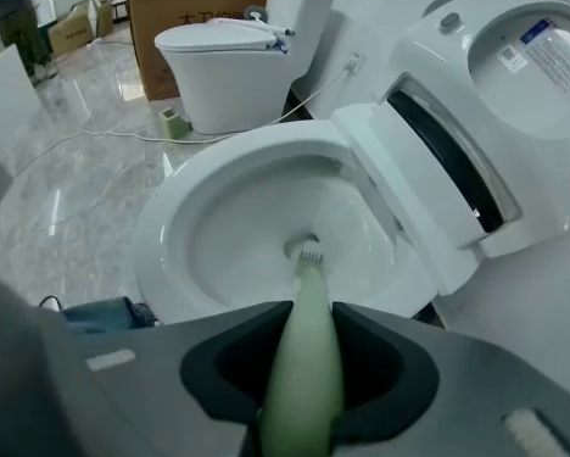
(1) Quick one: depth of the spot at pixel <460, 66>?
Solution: Approximately 12.7 cm.
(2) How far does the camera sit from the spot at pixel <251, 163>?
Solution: Around 29.5 cm.
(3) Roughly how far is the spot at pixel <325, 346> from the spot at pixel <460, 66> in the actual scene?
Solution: Best guess: 37.1 cm.
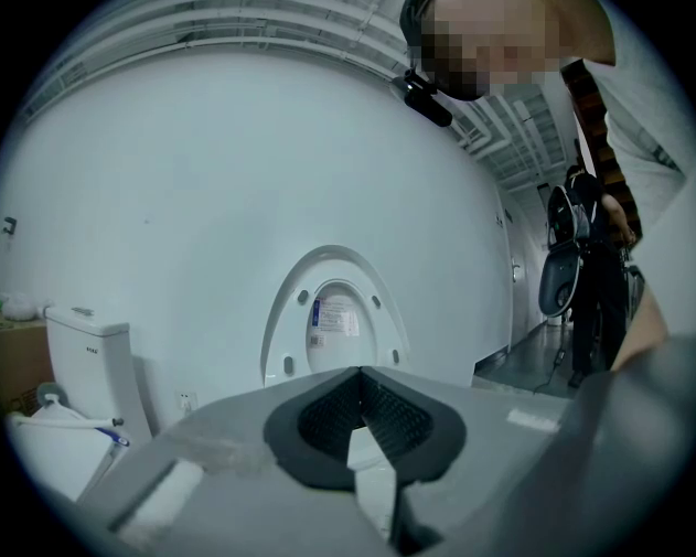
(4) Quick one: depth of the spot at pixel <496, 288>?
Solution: Approximately 120.8 cm.
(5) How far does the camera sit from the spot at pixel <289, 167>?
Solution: Around 57.1 cm.
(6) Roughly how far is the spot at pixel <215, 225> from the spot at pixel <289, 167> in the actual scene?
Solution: Best guess: 35.5 cm.
